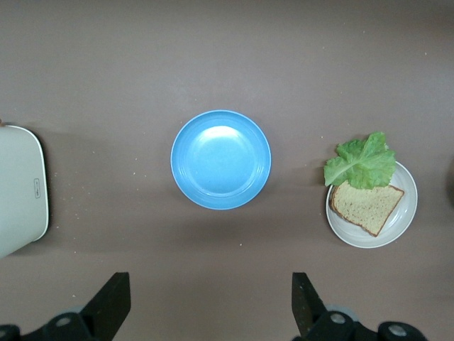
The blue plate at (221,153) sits 0.410 m from the gripper's fingertips.
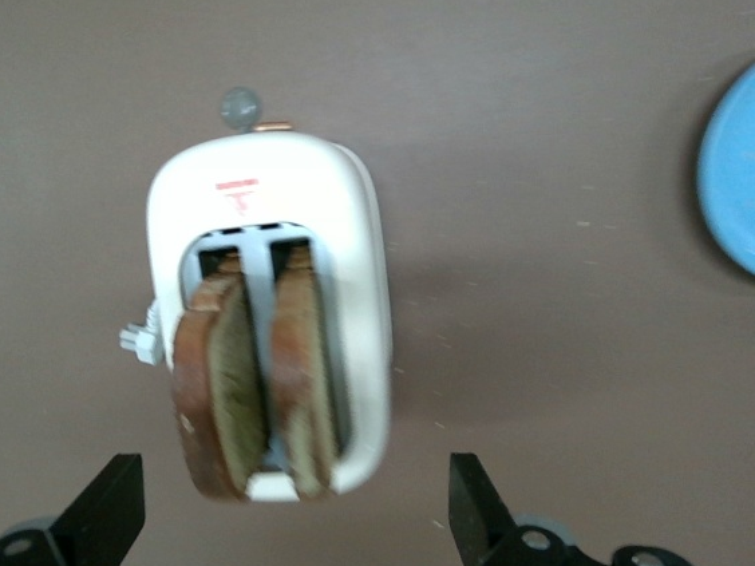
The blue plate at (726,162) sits 0.423 m from the gripper's fingertips.
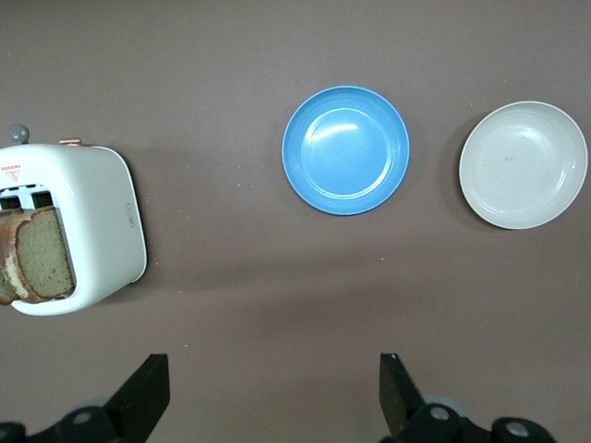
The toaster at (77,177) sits 0.415 m from the gripper's fingertips.
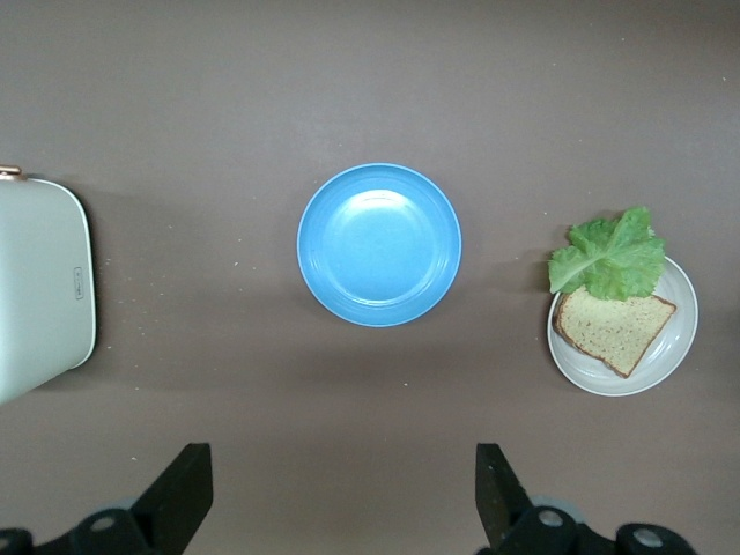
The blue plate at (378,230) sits 0.412 m from the gripper's fingertips.
